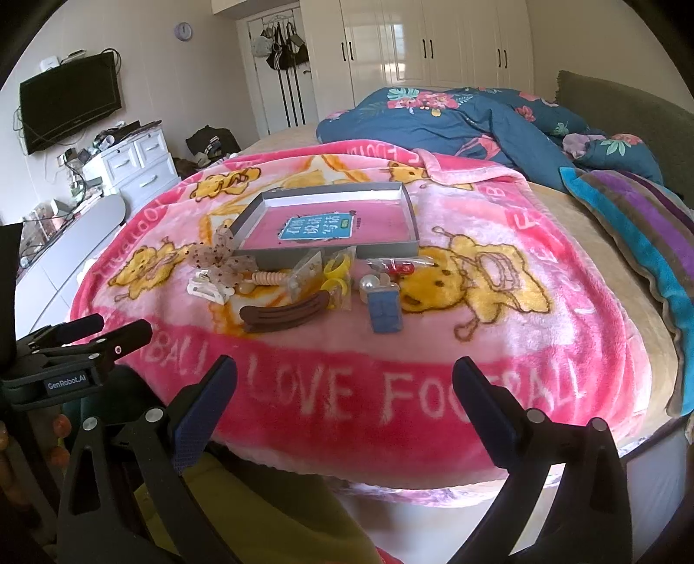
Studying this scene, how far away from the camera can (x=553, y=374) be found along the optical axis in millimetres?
199

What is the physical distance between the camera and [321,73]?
6.831ft

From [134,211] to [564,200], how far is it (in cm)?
190.7

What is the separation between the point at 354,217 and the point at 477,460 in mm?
419

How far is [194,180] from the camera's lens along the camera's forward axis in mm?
709

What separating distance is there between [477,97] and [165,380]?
920 mm

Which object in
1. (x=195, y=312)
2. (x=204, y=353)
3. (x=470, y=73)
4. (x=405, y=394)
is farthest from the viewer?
(x=470, y=73)

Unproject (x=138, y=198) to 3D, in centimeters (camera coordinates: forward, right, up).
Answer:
(114.6, -121.0, 50.8)

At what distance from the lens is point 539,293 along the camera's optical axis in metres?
0.280

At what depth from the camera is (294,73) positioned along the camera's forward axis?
2.501 metres

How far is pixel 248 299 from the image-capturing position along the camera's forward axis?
0.339 meters

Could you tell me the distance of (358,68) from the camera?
2.005 m

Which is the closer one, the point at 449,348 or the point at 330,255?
the point at 449,348

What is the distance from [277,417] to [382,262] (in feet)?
0.707

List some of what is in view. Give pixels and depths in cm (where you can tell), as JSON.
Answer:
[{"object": "small blue box", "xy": [384, 310], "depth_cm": 26.2}, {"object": "blue floral duvet", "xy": [456, 117], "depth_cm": 59.2}, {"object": "spotted bow clip", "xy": [219, 256], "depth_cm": 32.8}, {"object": "grey box lid", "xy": [391, 251], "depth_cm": 34.5}, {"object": "brown banana clip", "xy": [284, 318], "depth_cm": 29.5}, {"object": "striped pillow", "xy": [642, 226]}]

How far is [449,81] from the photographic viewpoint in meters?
1.938

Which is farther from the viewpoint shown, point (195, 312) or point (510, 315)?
point (195, 312)

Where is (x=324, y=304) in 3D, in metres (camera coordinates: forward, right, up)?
(0.293, -0.023, -0.021)
